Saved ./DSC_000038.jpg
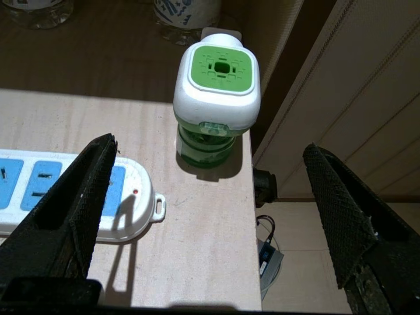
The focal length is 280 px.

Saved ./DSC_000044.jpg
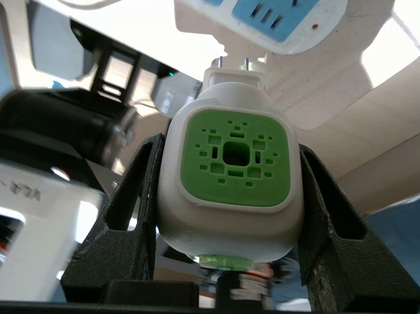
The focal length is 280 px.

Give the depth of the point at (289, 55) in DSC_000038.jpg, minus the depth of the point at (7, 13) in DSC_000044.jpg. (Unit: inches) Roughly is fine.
-35 inches.
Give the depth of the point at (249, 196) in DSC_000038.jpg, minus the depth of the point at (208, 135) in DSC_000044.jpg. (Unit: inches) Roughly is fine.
5 inches.
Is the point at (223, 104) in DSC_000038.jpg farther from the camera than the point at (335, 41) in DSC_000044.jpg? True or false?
False.
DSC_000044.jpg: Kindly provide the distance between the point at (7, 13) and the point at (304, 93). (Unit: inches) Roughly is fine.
53 inches.
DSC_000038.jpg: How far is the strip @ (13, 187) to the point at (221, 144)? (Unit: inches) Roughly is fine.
6 inches.
